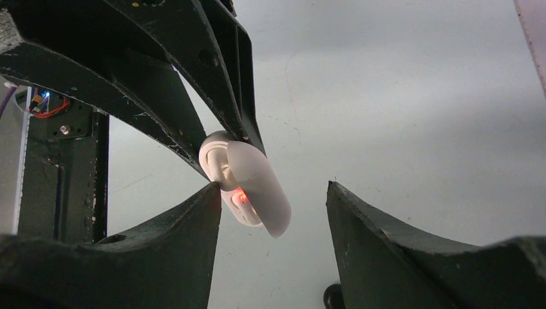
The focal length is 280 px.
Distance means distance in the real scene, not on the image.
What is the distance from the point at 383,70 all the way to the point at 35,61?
45.9 cm

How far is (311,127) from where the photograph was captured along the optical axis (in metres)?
0.439

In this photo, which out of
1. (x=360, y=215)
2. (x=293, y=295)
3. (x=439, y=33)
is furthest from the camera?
(x=439, y=33)

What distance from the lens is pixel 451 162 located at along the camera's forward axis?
1.375 feet

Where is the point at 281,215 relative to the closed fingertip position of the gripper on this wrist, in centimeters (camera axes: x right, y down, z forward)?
(0.4, 1.5, 0.1)

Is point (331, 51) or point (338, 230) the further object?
point (331, 51)

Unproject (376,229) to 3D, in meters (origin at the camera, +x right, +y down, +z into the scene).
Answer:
(0.031, 0.022, 0.083)

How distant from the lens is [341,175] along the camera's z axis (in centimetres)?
42.2

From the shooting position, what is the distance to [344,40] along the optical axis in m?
0.468

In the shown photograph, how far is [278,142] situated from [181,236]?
0.357 metres

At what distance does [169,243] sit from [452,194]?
0.445 metres

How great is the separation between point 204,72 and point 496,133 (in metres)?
0.485

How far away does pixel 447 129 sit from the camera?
430 mm

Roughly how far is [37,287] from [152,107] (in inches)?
4.07

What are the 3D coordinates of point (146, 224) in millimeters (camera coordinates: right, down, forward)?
(-41, 22, 88)

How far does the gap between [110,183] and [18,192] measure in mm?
147

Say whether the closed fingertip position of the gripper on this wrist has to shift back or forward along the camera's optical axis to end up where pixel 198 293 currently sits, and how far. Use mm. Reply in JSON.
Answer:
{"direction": "back", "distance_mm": 47}

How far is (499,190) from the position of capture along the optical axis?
0.407m

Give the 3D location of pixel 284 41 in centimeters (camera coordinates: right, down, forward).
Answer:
(1.6, -19.5, 47.2)

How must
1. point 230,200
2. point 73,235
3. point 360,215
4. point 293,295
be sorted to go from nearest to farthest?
point 360,215, point 230,200, point 293,295, point 73,235

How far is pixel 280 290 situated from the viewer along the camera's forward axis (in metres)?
0.391

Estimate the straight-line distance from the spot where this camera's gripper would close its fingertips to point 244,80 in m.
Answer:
0.067

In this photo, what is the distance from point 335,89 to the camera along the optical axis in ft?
1.479

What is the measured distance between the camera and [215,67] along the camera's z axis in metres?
0.116

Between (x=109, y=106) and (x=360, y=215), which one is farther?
(x=109, y=106)

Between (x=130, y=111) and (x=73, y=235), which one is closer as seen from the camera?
(x=130, y=111)

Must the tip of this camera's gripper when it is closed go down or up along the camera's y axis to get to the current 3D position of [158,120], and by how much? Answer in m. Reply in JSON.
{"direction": "up", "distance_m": 0.034}
